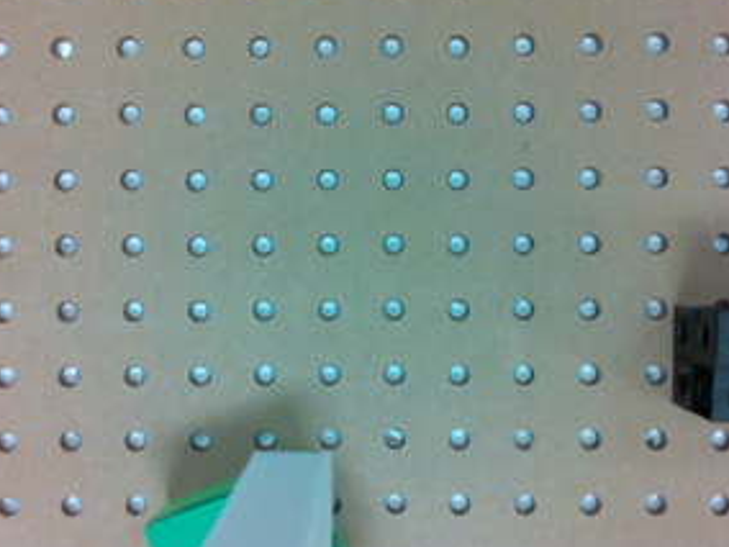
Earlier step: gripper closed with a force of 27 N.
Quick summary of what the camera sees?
A tan pegboard-like surface with rows of holes, a black studded block at the right edge, and a green object partly behind a pale grey piece at the bottom.
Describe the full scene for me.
The view is of a flat tan board covered in evenly spaced round holes that look pale blue. A black studded block is cut off by the right edge, and at the bottom a pale grey tapered piece, possibly a gripper finger, overlaps a bright green object. Most of the board is otherwise clear, with soft shadows near the objects.
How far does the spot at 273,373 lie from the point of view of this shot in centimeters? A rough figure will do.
31
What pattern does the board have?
It has a regular grid of small round holes.
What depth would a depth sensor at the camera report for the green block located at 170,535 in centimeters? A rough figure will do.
28
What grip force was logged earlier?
27 N
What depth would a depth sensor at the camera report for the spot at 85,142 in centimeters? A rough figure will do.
31
